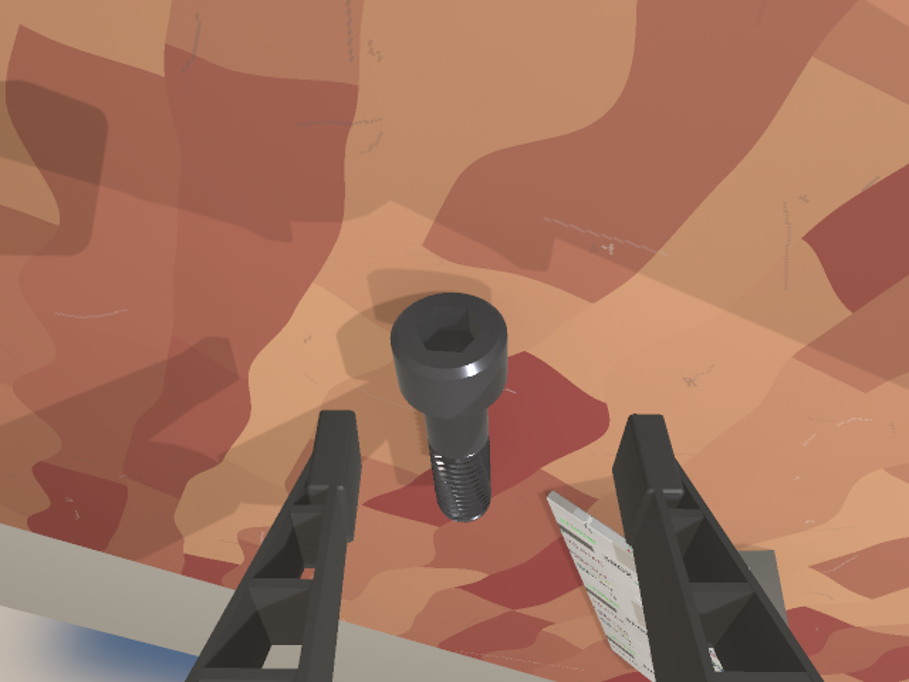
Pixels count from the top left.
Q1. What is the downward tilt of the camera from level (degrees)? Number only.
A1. 41

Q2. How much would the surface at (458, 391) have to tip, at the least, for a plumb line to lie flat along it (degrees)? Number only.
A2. 75

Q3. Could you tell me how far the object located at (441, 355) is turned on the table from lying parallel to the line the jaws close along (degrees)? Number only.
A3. 86

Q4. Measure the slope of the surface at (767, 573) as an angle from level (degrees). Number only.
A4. 90

